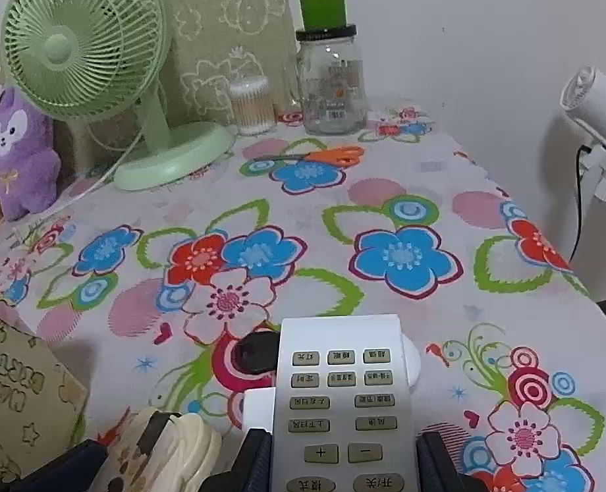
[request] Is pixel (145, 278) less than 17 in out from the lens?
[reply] Yes.
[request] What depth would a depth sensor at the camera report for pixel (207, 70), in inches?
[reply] 22.6 in.
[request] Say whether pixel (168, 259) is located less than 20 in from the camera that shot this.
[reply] Yes.
